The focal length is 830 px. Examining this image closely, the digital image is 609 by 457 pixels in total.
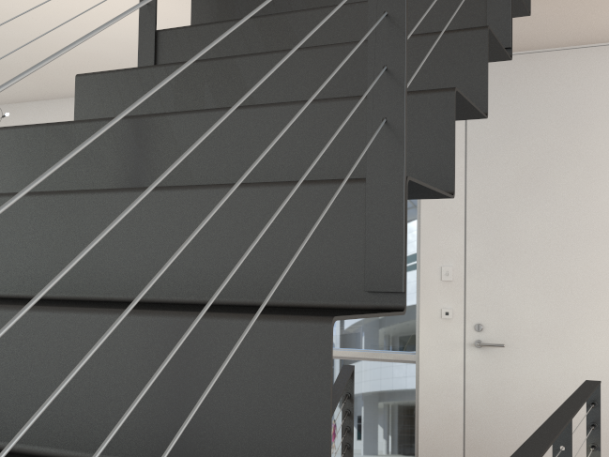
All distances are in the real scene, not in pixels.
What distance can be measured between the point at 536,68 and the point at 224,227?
11.0ft

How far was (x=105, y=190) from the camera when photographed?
1.21 meters

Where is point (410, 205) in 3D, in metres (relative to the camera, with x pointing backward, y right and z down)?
(-4.41, 0.56, -0.12)

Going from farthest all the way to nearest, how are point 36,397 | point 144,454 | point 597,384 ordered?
point 597,384 → point 36,397 → point 144,454

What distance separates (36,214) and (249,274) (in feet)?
1.24

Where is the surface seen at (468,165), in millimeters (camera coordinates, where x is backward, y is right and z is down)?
(-4229, 823, -315)

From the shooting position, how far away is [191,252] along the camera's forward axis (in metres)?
1.14

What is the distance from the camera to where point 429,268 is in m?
4.28

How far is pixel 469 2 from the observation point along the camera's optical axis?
1.77m

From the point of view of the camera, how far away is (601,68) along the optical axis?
401cm

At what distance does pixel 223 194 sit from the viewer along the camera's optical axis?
3.70 ft

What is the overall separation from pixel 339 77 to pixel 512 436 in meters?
2.92

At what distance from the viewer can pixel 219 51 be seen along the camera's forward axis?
79.0 inches

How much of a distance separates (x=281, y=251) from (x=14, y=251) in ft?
1.50

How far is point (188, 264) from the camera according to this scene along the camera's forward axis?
1.14m

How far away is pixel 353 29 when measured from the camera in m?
1.87

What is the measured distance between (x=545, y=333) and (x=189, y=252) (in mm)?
3203

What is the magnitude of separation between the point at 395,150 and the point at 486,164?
3.27 metres

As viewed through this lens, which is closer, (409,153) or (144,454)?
(144,454)

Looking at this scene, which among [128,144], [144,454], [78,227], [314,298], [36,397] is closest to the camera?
[144,454]

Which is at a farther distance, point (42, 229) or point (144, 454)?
point (42, 229)

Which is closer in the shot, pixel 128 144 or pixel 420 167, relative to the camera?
pixel 420 167

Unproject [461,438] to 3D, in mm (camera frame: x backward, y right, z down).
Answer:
(-4153, 776, 1043)
